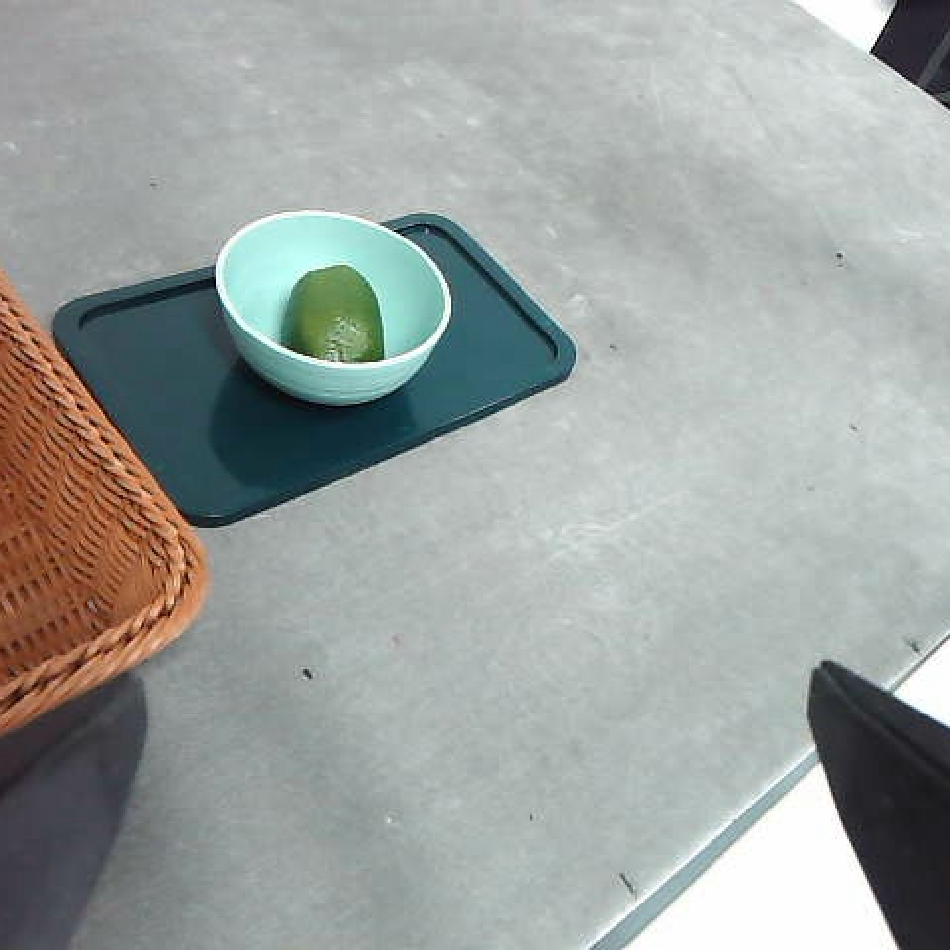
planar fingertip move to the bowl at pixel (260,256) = 12 cm left, 1 cm up.
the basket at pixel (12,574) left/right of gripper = Left.
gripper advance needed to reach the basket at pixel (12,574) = 24 cm.
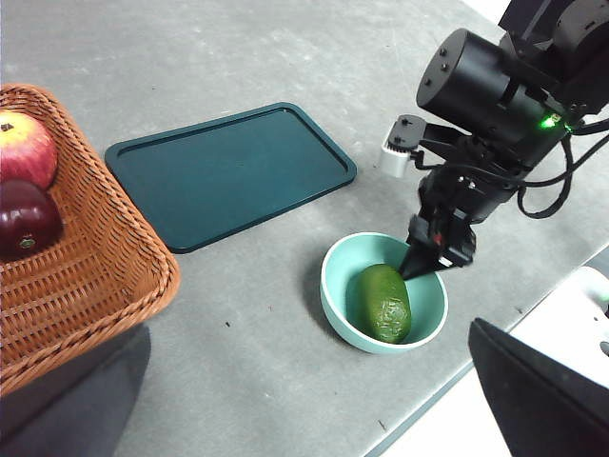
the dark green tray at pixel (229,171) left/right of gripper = Left.
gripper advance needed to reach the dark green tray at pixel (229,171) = 39 cm.
